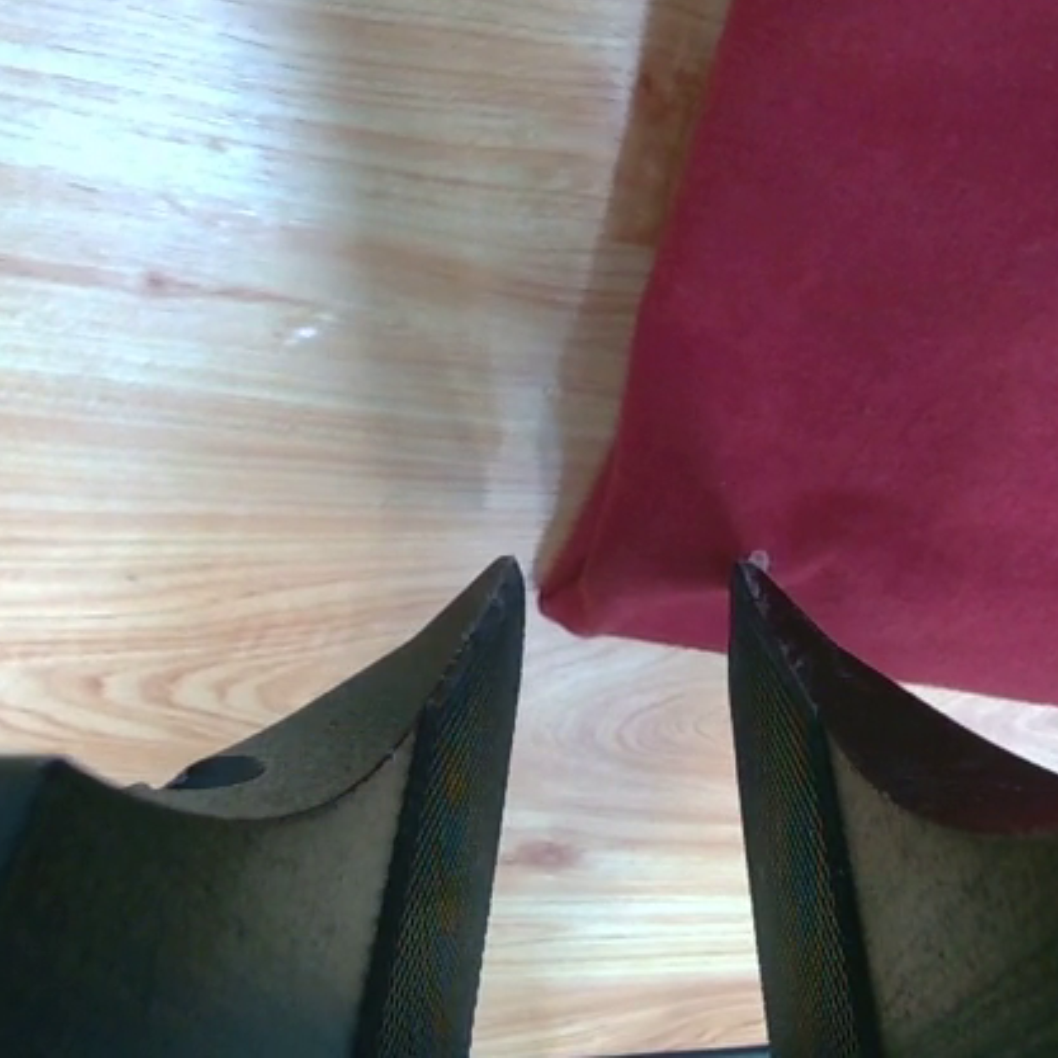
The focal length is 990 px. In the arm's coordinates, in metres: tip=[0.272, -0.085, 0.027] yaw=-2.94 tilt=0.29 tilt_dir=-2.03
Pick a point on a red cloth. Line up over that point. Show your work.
Red cloth: pixel (1028, 333)
Where the gripper would land: (609, 533)
Gap right in the picture ≈ 0.062 m
Gap up in the picture ≈ 0.033 m
Picture right, in the arm's axes = (cos(yaw), sin(yaw)) = (cos(-2.94), sin(-2.94)) = (-0.980, -0.200)
Picture up, in the arm's axes = (-sin(yaw), cos(yaw)) = (0.200, -0.980)
Move = gap right × picture right + gap up × picture up = 0.062 × (-0.980, -0.200) + 0.033 × (0.200, -0.980) = (-0.054, -0.045) m
Goal = tip + move = (0.272, -0.085) + (-0.054, -0.045) = (0.218, -0.130) m
Distance to move = √((-0.054)² + (-0.045)²) = 0.070 m
Already lined up (within 0.02 m)? 0.070 ≥ 0.02, so no
